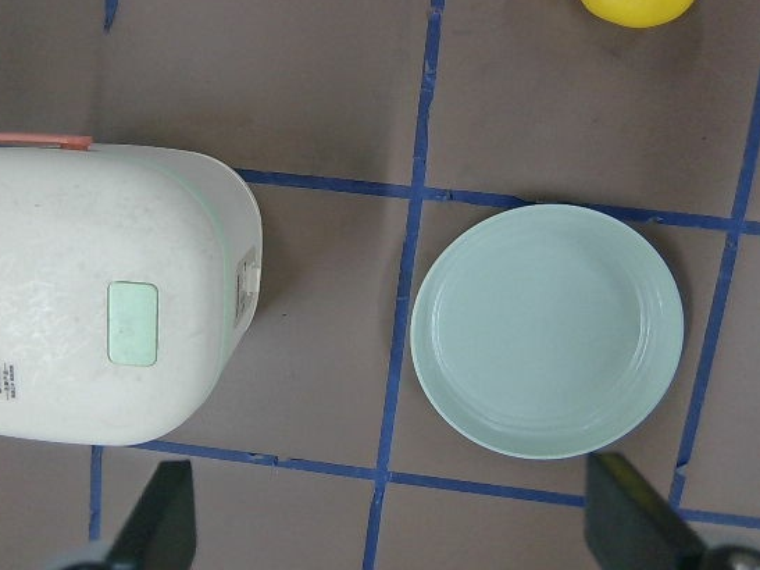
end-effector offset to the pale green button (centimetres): left 12.0, then up 0.8, then forward 17.7
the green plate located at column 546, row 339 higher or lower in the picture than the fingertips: higher
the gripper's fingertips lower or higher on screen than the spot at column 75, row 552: higher
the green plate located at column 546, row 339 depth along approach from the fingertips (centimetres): 33.6
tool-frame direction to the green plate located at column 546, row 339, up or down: down
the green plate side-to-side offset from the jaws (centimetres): right 14.9
